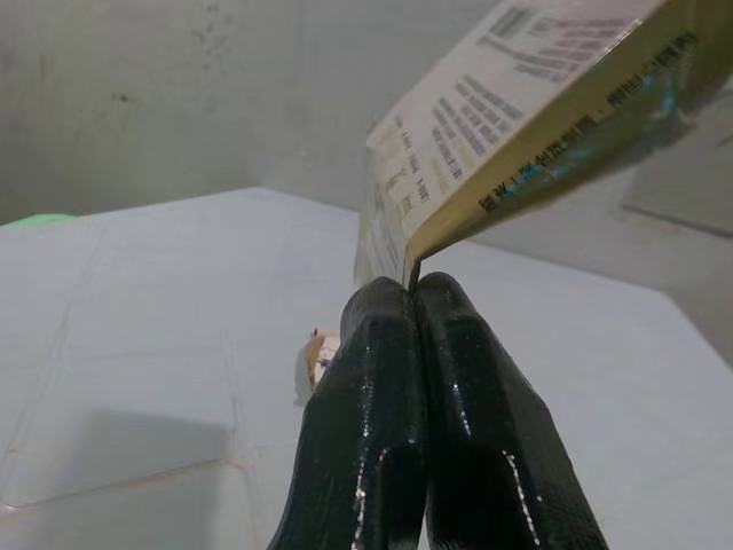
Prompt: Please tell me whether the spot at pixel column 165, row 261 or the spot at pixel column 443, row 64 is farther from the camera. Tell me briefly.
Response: The spot at pixel column 165, row 261 lies farther out.

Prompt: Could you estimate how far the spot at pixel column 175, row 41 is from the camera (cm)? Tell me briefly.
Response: About 89.2 cm.

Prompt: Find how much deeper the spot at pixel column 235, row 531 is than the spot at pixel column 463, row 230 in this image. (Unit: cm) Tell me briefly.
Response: 12.9 cm more distance.

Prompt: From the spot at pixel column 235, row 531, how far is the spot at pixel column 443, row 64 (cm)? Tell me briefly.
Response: Somewhere around 22.2 cm.

